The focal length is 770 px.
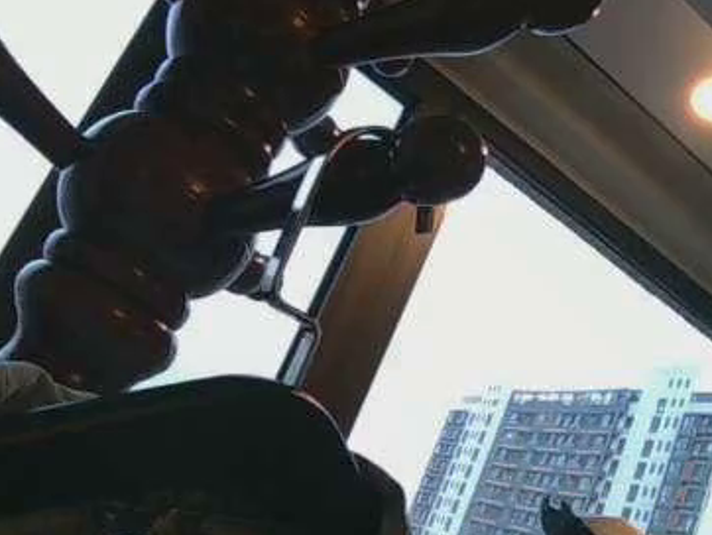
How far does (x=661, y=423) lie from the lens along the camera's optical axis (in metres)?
1.993

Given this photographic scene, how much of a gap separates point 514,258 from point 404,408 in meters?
0.468

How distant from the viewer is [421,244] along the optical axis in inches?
63.38

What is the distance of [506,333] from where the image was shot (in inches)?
71.30

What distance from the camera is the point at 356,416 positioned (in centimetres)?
152.0

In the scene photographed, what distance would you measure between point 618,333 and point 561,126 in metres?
0.570

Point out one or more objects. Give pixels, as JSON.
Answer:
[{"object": "clothes hanger", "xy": [164, 437]}]

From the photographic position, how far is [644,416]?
1.975 m

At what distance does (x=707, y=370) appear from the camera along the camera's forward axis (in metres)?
2.074

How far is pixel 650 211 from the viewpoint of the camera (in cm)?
185.6

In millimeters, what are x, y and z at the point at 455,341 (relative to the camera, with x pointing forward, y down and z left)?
(1743, 169, -224)

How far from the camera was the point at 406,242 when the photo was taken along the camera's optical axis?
1.602 meters

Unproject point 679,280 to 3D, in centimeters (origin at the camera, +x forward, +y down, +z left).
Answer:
(197.8, 3.5, -82.1)

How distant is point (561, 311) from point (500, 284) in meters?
0.189
